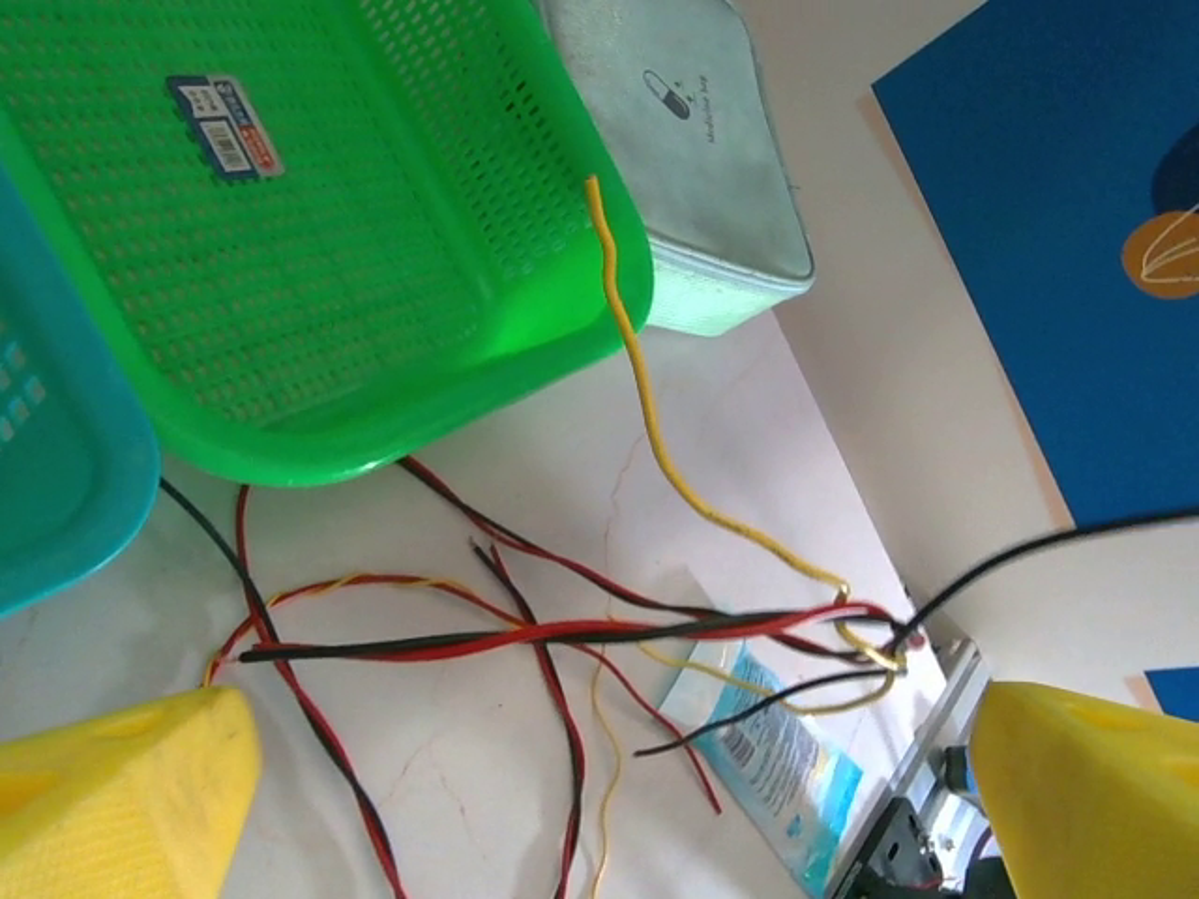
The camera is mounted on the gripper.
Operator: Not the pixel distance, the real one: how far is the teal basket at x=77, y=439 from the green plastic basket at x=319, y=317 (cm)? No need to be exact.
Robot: Looks like 17 cm.
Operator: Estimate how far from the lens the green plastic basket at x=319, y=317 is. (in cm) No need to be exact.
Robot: Maybe 36 cm.
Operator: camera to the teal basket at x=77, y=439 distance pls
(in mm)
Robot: 199 mm.
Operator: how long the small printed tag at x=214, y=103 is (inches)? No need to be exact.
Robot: Maybe 2 in.
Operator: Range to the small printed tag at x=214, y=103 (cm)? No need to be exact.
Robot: Close to 35 cm.
